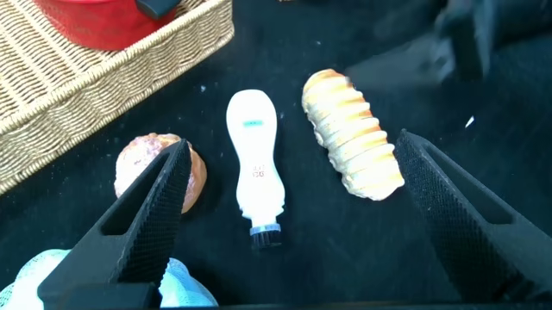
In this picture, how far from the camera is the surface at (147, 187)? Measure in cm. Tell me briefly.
It's roughly 9.3cm from the lens.
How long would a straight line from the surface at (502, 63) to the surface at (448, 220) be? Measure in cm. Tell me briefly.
Close to 42.0cm.
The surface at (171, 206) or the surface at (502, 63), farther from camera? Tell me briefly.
Looks like the surface at (502, 63).
